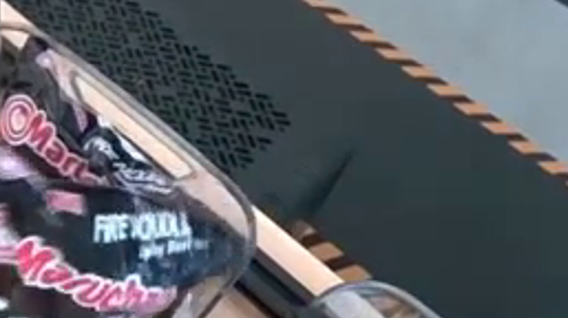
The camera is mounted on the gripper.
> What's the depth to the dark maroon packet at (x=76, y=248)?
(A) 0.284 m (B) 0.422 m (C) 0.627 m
A
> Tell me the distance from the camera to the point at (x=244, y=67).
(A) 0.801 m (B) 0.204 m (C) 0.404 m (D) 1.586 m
A
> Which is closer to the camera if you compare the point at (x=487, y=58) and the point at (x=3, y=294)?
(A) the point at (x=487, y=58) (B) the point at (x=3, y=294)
B
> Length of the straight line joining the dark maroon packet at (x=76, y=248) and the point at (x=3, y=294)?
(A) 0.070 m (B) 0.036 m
B
